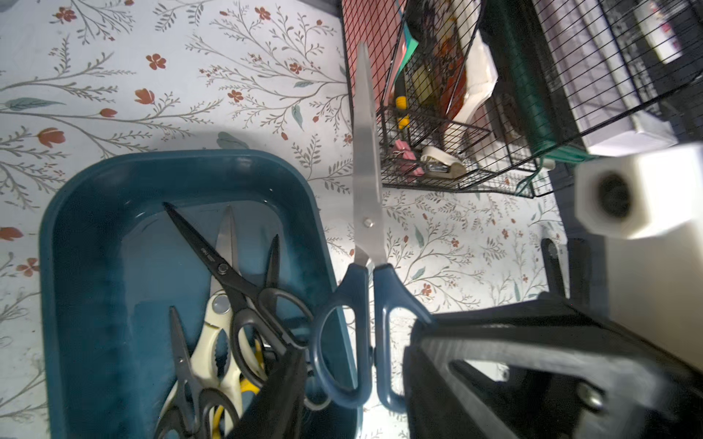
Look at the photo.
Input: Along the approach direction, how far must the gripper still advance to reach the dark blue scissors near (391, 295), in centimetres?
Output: about 2.6 cm
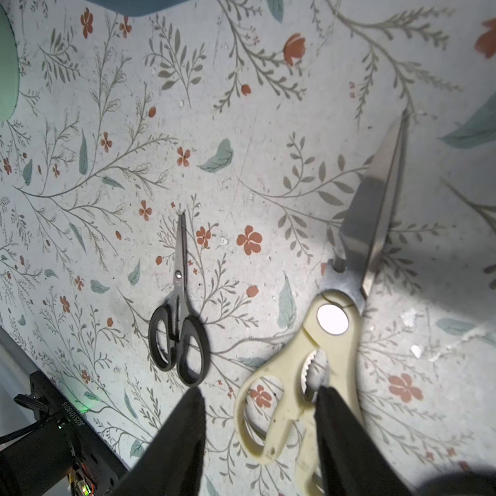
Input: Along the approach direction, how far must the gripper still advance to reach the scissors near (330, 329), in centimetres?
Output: about 4.1 cm
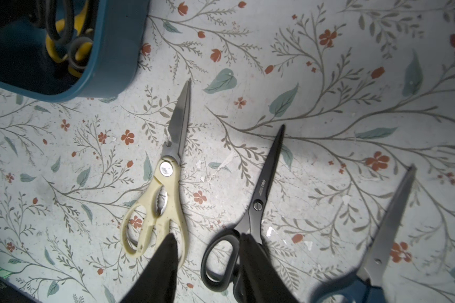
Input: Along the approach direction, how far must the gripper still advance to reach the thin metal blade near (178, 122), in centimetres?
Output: about 11.1 cm
